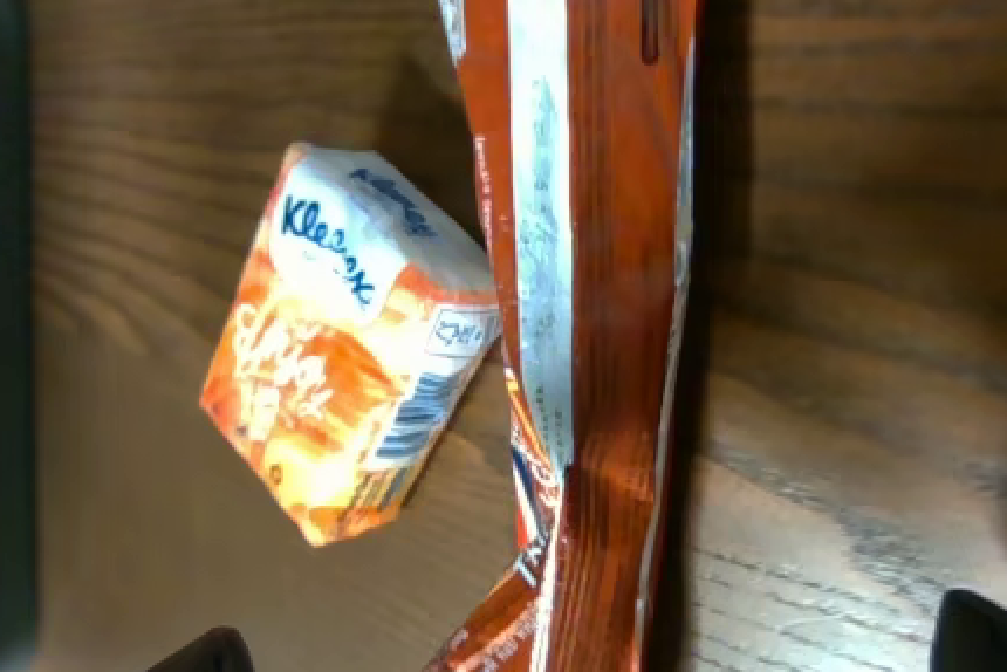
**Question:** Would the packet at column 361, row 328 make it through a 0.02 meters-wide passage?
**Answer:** No

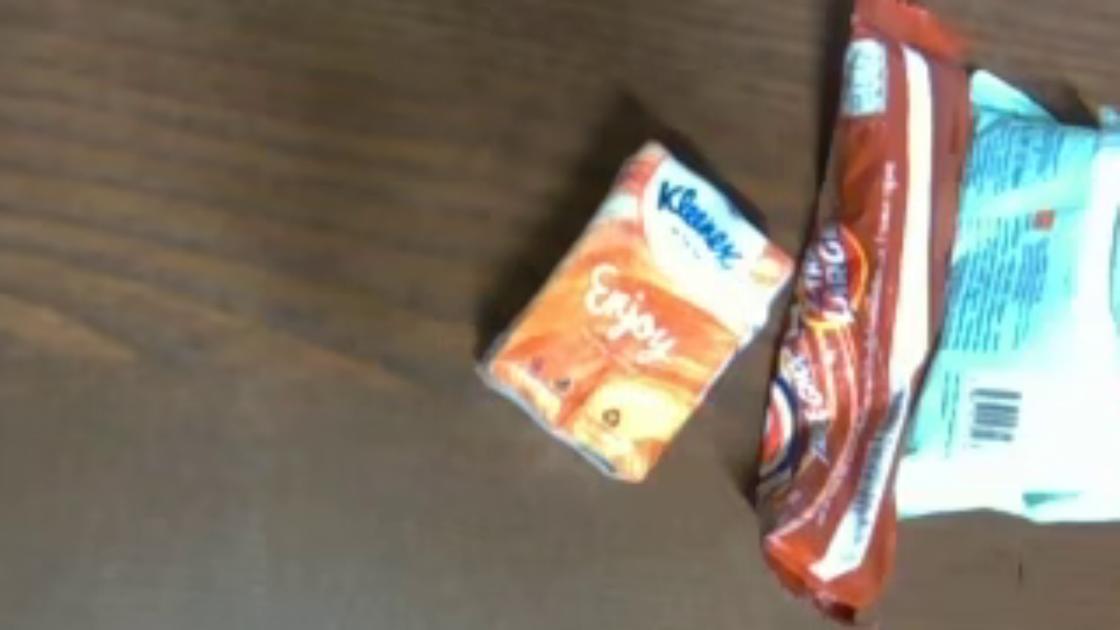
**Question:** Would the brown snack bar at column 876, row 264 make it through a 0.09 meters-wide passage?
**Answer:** Yes

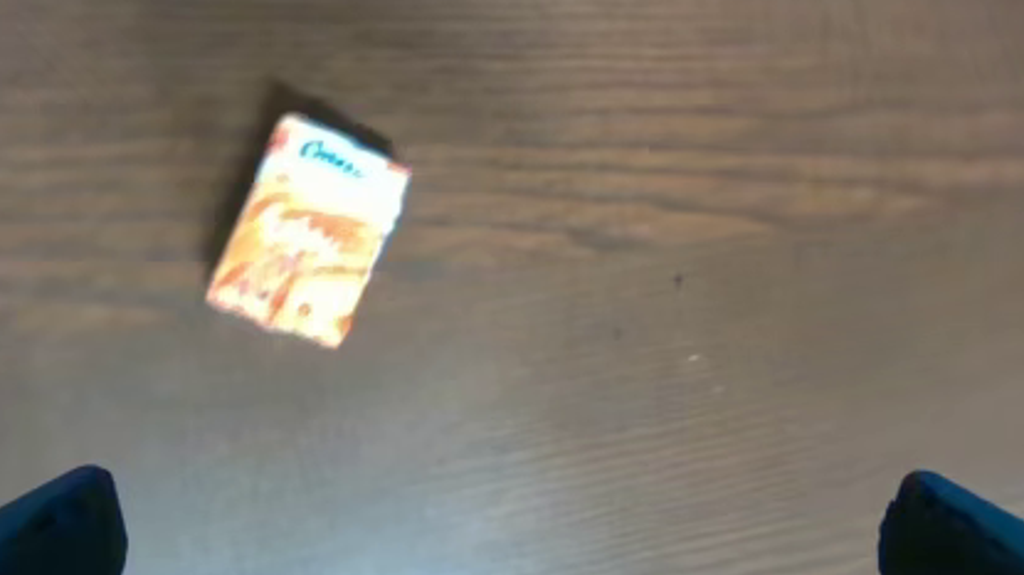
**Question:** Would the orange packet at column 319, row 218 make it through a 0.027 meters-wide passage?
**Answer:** No

